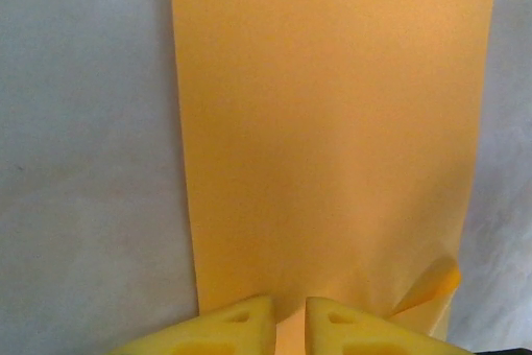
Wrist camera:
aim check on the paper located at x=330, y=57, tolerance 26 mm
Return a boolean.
False
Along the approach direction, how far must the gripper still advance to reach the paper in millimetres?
17
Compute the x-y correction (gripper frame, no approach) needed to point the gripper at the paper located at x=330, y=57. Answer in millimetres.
right by 8, up by 55
